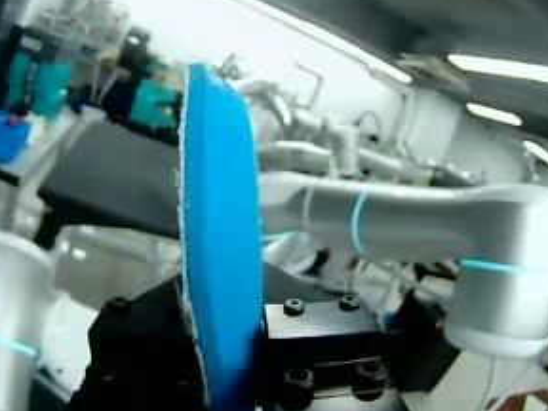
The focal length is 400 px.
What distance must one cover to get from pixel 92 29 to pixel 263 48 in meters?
2.13

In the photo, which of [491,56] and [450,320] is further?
[491,56]

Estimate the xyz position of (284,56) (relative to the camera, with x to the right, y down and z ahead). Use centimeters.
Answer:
(15.3, -188.6, 487.5)

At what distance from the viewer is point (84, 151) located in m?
1.65

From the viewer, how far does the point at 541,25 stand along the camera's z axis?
9.232 feet

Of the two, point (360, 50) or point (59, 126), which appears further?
point (360, 50)

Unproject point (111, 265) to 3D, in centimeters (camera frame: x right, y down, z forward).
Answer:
(-96.3, 39.3, 228.5)

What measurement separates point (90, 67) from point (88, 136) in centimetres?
240.2

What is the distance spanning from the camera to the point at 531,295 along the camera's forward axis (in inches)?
13.19

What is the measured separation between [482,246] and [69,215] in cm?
118.4

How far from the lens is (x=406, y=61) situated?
4.95 meters

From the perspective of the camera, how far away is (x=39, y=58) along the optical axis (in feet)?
5.29

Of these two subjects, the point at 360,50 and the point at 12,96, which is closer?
the point at 12,96

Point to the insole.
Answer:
(221, 282)

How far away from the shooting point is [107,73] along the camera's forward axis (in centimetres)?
379.9

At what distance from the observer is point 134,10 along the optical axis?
4.15m

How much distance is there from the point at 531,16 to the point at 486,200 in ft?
11.75

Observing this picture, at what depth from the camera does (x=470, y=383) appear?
2504 millimetres
